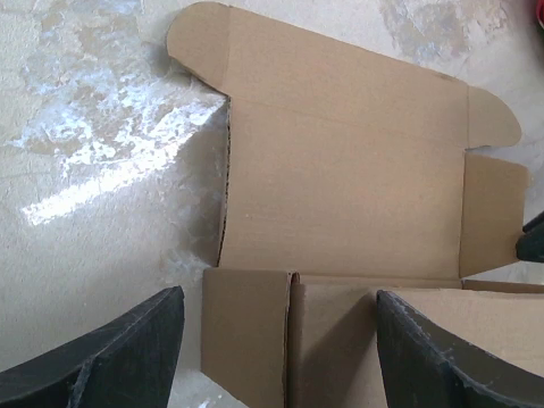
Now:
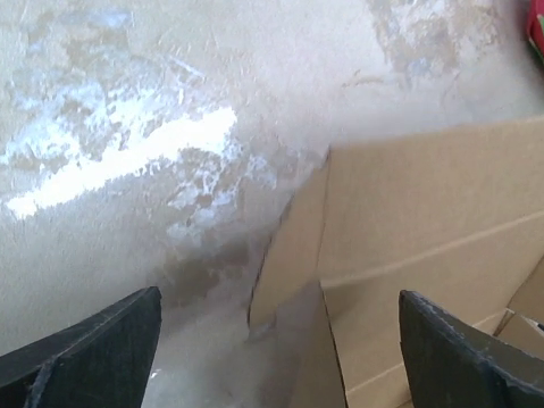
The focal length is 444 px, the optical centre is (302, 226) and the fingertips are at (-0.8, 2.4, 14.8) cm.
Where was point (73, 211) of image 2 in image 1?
[87, 194]
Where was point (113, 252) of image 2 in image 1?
[127, 234]
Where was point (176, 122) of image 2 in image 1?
[187, 106]
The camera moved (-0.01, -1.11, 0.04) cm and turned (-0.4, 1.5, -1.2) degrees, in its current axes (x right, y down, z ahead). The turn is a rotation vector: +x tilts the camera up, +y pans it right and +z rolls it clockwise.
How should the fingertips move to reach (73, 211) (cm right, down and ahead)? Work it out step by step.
In image 1: (87, 194)
Lens distortion: small
Without the rotation = (87, 194) rotated by (0.4, -1.5, 1.2) degrees = (73, 186)
Shift in y = 186 - 211 = -25 px
Pixels from centre = 186 - 226 = -40 px
Depth = (focal length * move down - pixels from centre * move ahead) / shift = (444 * (-1.11) - (-40) * 0.04) / (-25) = (-492.84 - (-1.6)) / (-25) = -491.24 / (-25) = 19.6 cm
Right of the camera = (x - centre x) * depth / focal length = (73 - 302) * 19.6 / 444 = -10.1 cm
Down from the camera = (y - centre y) * depth / focal length = (211 - 226) * 19.6 / 444 = -0.7 cm
From the fingertips = (right, down, depth) - fingertips = (-10.1, -0.7, 19.6) - (-0.8, 2.4, 14.8) = (-9.3, -3.1, 4.8) cm
Is that point where the fingertips would close? no
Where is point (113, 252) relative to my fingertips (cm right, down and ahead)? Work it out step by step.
In image 1: (127, 234)
Lens distortion: small
Without the rotation = (127, 234) rotated by (0.4, -1.5, 1.2) degrees = (113, 227)
Shift in y = 227 - 252 = -25 px
Pixels from centre = 227 - 226 = 1 px
Depth = (focal length * move down - pixels from centre * move ahead) / shift = (444 * (-1.11) - 1 * 0.04) / (-25) = (-492.84 - 0.04) / (-25) = -492.88 / (-25) = 19.7 cm
Right of the camera = (x - centre x) * depth / focal length = (113 - 302) * 19.7 / 444 = -8.4 cm
Down from the camera = (y - centre y) * depth / focal length = (252 - 226) * 19.7 / 444 = 1.2 cm
From the fingertips = (right, down, depth) - fingertips = (-8.4, 1.2, 19.7) - (-0.8, 2.4, 14.8) = (-7.6, -1.2, 4.9) cm
Is that point where the fingertips would close? no
